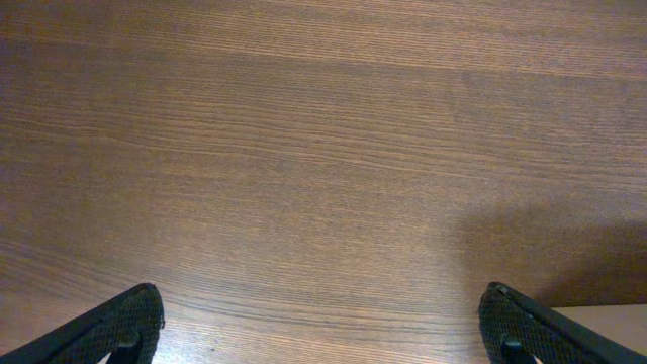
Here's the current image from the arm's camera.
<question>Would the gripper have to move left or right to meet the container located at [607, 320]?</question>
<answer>Right</answer>
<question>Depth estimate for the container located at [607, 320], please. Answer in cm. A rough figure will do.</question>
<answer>30 cm</answer>
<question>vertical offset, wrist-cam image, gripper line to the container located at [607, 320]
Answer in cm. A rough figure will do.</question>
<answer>18 cm down</answer>
